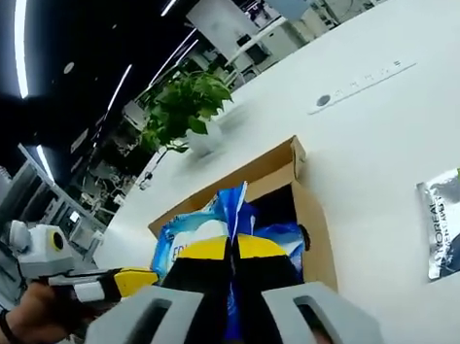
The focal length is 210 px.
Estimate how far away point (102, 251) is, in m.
0.986
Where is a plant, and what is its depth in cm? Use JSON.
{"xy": [190, 98], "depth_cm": 65.9}
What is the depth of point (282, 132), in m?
0.497
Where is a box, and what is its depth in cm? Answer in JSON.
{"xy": [281, 200], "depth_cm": 24.4}
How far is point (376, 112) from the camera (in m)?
0.299
